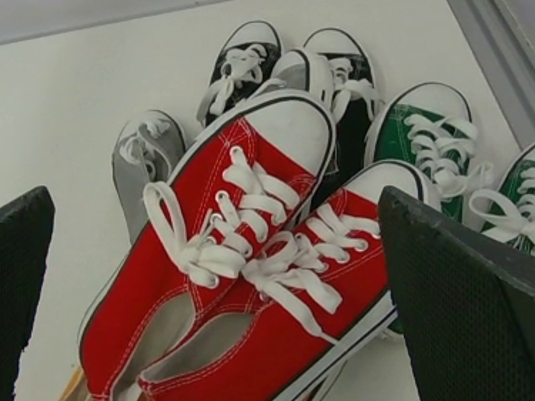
Prompt: Looking from the camera, where would a wedge on the grey shoe at 150,147 stop it from drifting sideways into the red shoe at 247,174, left or right?
Response: Right.

Prompt: Suppose a bug flipped the camera feed horizontally. Would the red shoe at 247,174 then show up to the right or left of the grey shoe at 150,147?
Response: Left.

